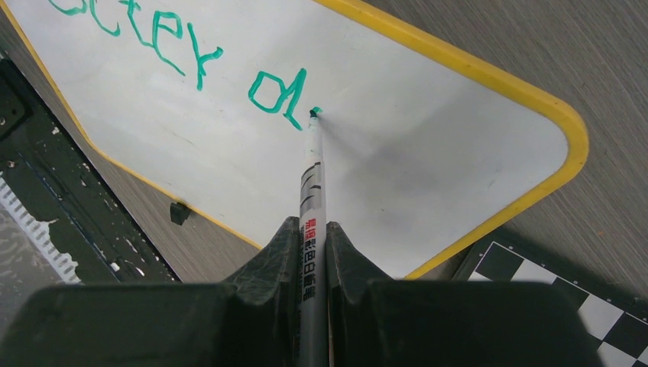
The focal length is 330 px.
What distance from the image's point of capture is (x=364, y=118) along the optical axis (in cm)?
15.6

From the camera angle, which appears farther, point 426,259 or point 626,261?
point 626,261

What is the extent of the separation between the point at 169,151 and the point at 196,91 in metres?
0.098

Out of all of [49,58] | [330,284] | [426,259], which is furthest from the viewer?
[49,58]

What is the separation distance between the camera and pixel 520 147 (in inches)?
5.10

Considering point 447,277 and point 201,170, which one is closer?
point 201,170

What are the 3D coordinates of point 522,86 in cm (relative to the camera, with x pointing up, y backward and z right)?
(3.5, -11.5, 7.1)

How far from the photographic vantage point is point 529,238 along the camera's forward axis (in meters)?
0.345

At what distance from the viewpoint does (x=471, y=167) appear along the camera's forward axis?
0.148 m

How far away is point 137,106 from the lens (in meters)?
0.251

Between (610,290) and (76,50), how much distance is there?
1.687 ft

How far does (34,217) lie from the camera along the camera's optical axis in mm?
411

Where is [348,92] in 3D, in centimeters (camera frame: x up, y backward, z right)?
(4.3, -14.9, 1.3)

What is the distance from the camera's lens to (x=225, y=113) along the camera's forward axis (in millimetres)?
204

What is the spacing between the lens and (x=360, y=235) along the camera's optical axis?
23.5 cm

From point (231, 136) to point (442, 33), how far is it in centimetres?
24.4

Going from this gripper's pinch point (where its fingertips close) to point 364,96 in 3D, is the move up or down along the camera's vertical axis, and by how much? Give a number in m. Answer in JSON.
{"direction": "up", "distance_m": 0.058}

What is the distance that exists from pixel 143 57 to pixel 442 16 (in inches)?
10.90

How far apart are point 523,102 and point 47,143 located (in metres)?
0.492

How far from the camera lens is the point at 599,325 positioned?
12.88 inches

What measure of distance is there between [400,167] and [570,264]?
0.961ft

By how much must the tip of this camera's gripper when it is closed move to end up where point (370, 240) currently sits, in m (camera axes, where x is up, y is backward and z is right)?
(-0.019, -0.083, 0.039)

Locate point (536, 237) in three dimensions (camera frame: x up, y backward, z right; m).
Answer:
(-0.052, -0.344, 0.227)

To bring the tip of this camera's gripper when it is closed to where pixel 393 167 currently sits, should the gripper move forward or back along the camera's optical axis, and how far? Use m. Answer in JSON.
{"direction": "forward", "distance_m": 0.022}

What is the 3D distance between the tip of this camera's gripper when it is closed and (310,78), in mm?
68

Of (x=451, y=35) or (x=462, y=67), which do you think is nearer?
(x=462, y=67)

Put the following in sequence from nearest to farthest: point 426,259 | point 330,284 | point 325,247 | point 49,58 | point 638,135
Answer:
point 330,284 → point 325,247 → point 426,259 → point 49,58 → point 638,135
